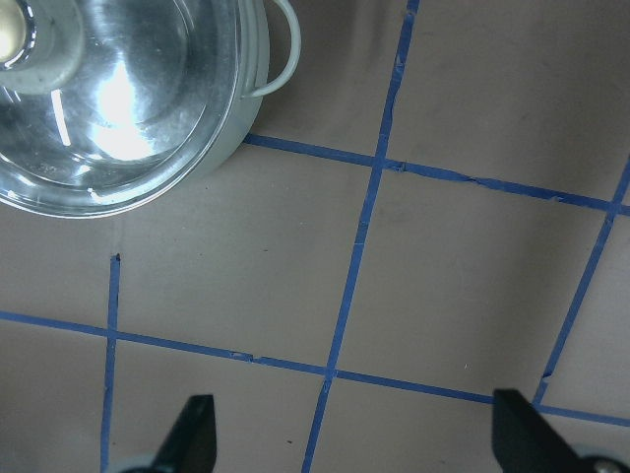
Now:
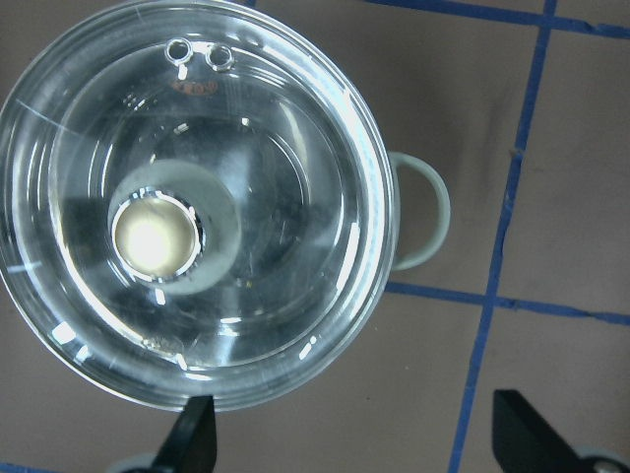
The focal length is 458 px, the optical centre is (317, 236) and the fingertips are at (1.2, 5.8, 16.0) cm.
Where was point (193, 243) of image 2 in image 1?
[23, 37]
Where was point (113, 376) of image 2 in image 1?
out of view
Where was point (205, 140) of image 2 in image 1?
out of view
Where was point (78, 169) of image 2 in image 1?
out of view
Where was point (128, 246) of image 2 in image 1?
out of view
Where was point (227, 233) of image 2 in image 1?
[70, 36]
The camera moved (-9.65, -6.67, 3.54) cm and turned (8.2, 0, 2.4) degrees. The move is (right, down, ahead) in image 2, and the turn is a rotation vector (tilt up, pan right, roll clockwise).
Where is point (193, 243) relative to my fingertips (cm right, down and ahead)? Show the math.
Same point in image 1: (23, 37)
Lens distortion: small
Without the rotation = (23, 37) rotated by (-8.2, 0, -2.4) degrees = (31, 122)
Shift in x = 31 - 193 = -162 px
Pixels from centre = 31 - 317 = -286 px
Depth = (focal length * move right - pixels from centre * move ahead) / shift = (458 * (-9.65) - (-286) * 3.54) / (-162) = (-4419.7 - (-1012.44)) / (-162) = -3407.26 / (-162) = 21.0 cm
Right of the camera = (x - centre x) * depth / focal length = (193 - 317) * 21.0 / 458 = -5.7 cm
Down from the camera = (y - centre y) * depth / focal length = (243 - 236) * 21.0 / 458 = 0.3 cm
Offset = (right, down, depth) - fingertips = (-5.7, 0.3, 21.0) - (1.2, 5.8, 16.0) = (-6.9, -5.5, 5.0) cm
Between the fingers? no
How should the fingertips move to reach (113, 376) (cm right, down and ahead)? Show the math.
Same point in image 1: out of view, so can't triangulate
Depth by eye ~ 28.6 cm
Right of the camera = (x - centre x) * depth / focal length = (113 - 317) * 28.6 / 458 = -12.7 cm
Down from the camera = (y - centre y) * depth / focal length = (376 - 236) * 28.6 / 458 = 8.7 cm
Offset = (right, down, depth) - fingertips = (-12.7, 8.7, 28.6) - (1.2, 5.8, 16.0) = (-13.9, 2.9, 12.6) cm
Between the fingers? no
